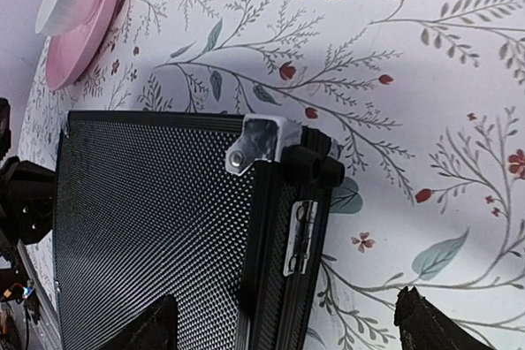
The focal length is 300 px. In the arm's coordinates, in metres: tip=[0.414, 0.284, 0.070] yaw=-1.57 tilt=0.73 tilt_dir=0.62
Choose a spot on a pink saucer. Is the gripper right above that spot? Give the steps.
Pink saucer: pixel (72, 51)
Going straight down, the gripper lands at: (342, 272)
Gap right in the picture ≈ -0.365 m
Gap up in the picture ≈ 0.243 m
Picture right, in the arm's axes = (cos(yaw), sin(yaw)) = (cos(-1.57), sin(-1.57)) = (0.001, -1.000)
Picture up, in the arm's axes = (-sin(yaw), cos(yaw)) = (1.000, 0.001)
Move = gap right × picture right + gap up × picture up = -0.365 × (0.001, -1.000) + 0.243 × (1.000, 0.001) = (0.243, 0.365) m
Target = tip + move = (0.414, 0.284) + (0.243, 0.365) = (0.657, 0.649) m
Distance to move = √(0.243² + 0.365²) = 0.438 m
Lined up (within 0.02 m)? 0.438 ≥ 0.02, so no
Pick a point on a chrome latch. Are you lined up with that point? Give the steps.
Chrome latch: pixel (303, 212)
Going straight down, the gripper lands at: (342, 272)
Gap right in the picture ≈ -0.004 m
Gap up in the picture ≈ 0.034 m
Picture right, in the arm's axes = (cos(yaw), sin(yaw)) = (cos(-1.57), sin(-1.57)) = (0.001, -1.000)
Picture up, in the arm's axes = (-sin(yaw), cos(yaw)) = (1.000, 0.001)
Move = gap right × picture right + gap up × picture up = -0.004 × (0.001, -1.000) + 0.034 × (1.000, 0.001) = (0.034, 0.004) m
Target = tip + move = (0.414, 0.284) + (0.034, 0.004) = (0.448, 0.288) m
Distance to move = √(0.034² + 0.004²) = 0.034 m
Lined up (within 0.02 m)? 0.034 ≥ 0.02, so no
